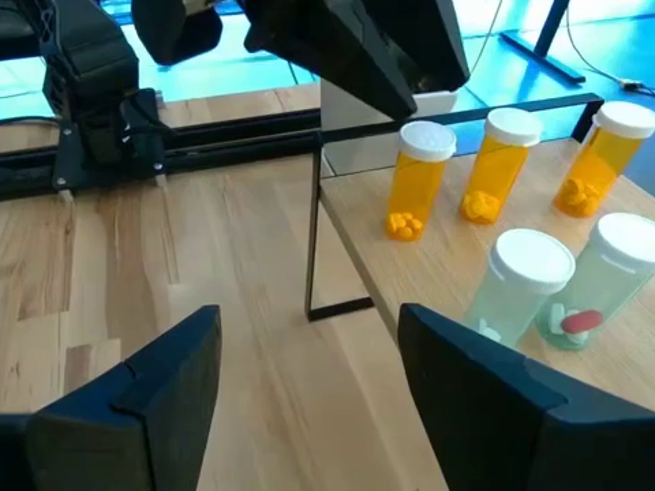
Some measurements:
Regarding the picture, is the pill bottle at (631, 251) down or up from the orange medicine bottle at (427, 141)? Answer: down
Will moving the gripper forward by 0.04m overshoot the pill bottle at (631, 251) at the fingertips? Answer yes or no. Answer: no
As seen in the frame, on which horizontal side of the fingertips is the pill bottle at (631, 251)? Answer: right
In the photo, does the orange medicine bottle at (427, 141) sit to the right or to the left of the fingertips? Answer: right
